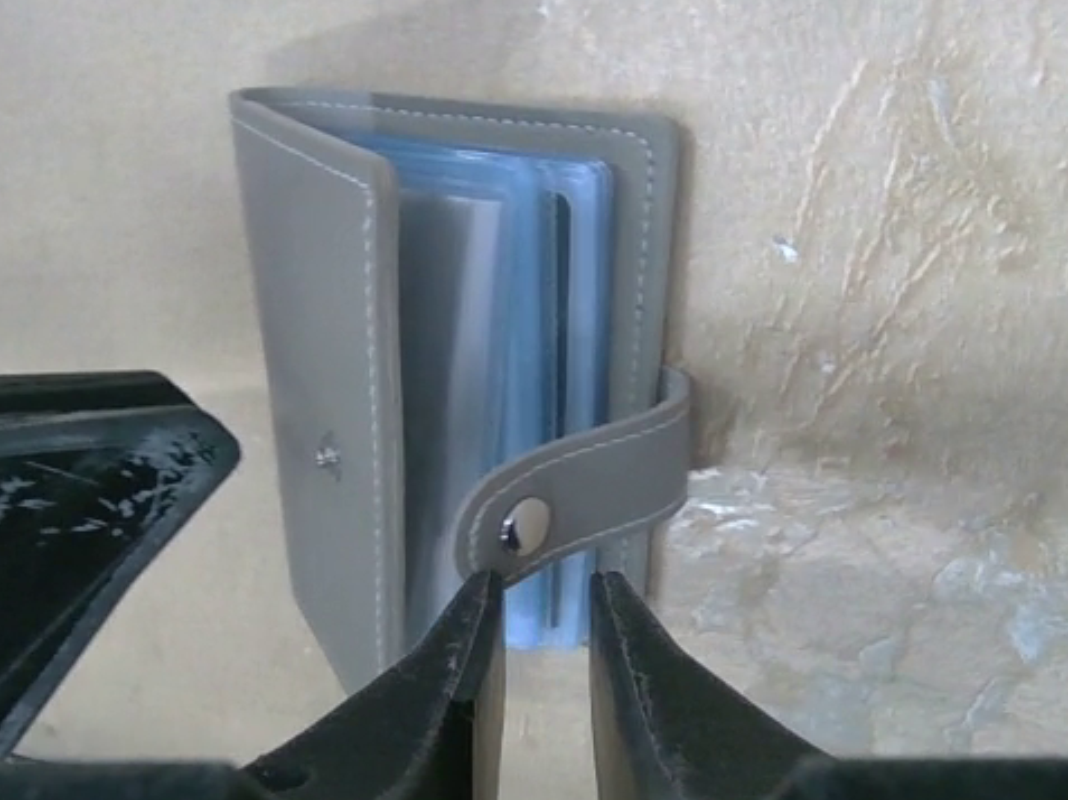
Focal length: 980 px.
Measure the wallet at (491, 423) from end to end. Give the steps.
Actual size ≈ 10.1 cm
Edge pixels: (451, 102), (520, 646)
Apparent size = √((520 − 451)² + (646 − 102)²) = 548 px
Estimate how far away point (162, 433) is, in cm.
15.5
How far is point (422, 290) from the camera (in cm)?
16.5
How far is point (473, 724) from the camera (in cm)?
9.8
